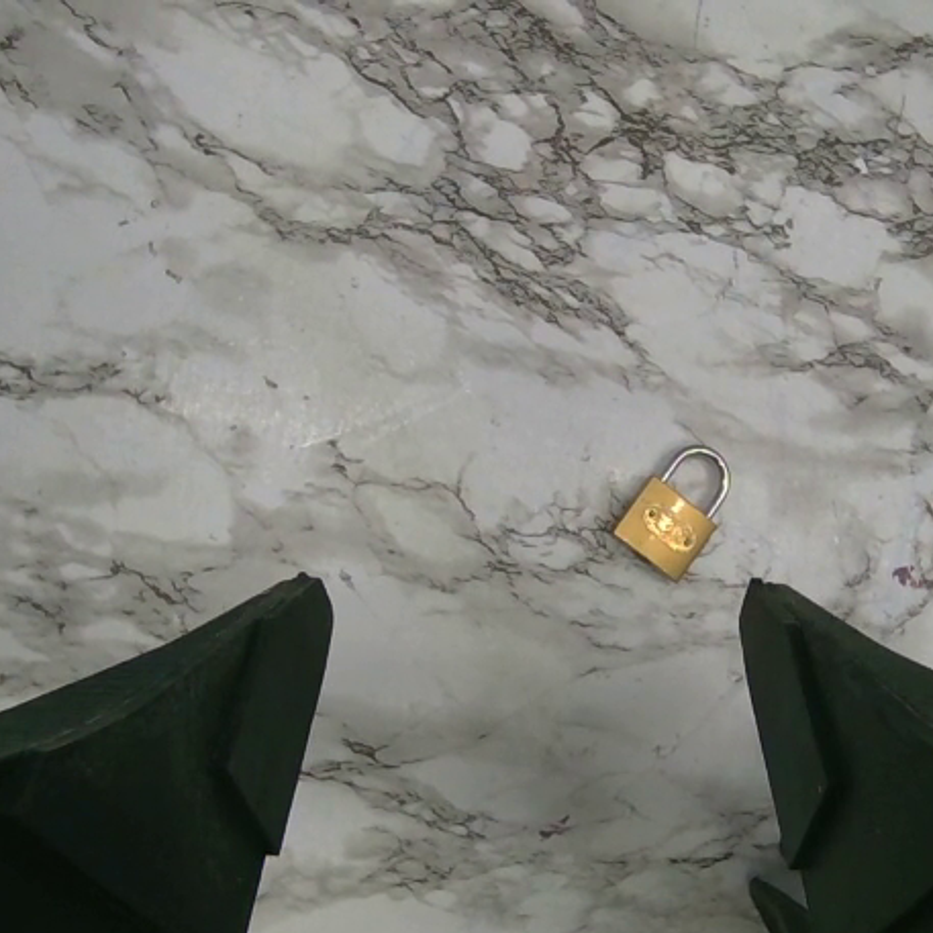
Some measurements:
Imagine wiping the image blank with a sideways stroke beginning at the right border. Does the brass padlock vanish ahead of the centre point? yes
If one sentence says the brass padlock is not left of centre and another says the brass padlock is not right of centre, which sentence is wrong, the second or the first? the second
